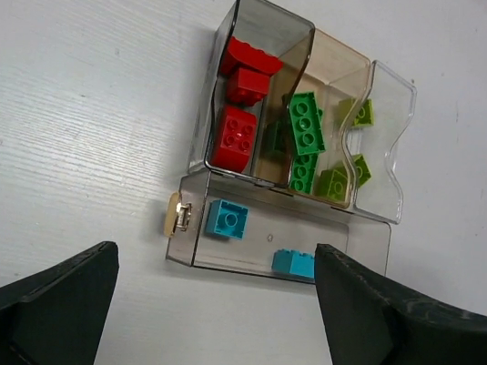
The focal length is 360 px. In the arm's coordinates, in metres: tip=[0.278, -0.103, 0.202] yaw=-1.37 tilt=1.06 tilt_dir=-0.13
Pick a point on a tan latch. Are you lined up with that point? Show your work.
Tan latch: pixel (177, 214)
Spot straight below the gripper: (115, 245)
Error right in the image ≈ 0.041 m
Error up in the image ≈ 0.025 m
Image right, in the arm's axes = (cos(yaw), sin(yaw)) = (cos(-1.37), sin(-1.37)) = (0.199, -0.980)
Image up, in the arm's axes = (-sin(yaw), cos(yaw)) = (0.980, 0.199)
Move = error right × image right + error up × image up = 0.041 × (0.199, -0.980) + 0.025 × (0.980, 0.199) = (0.033, -0.035) m
Goal = tip + move = (0.278, -0.103) + (0.033, -0.035) = (0.311, -0.138) m
Distance to move = √(0.033² + (-0.035)²) = 0.048 m
Lined up (within 0.02 m)? 0.048 ≥ 0.02, so no
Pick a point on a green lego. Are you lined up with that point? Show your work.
Green lego: pixel (303, 111)
Spot straight below the gripper: (115, 245)
Error right in the image ≈ 0.176 m
Error up in the image ≈ 0.139 m
Image right, in the arm's axes = (cos(yaw), sin(yaw)) = (cos(-1.37), sin(-1.37)) = (0.199, -0.980)
Image up, in the arm's axes = (-sin(yaw), cos(yaw)) = (0.980, 0.199)
Move = error right × image right + error up × image up = 0.176 × (0.199, -0.980) + 0.139 × (0.980, 0.199) = (0.171, -0.145) m
Goal = tip + move = (0.278, -0.103) + (0.171, -0.145) = (0.449, -0.248) m
Distance to move = √(0.171² + (-0.145)²) = 0.224 m
Lined up (within 0.02 m)? 0.224 ≥ 0.02, so no
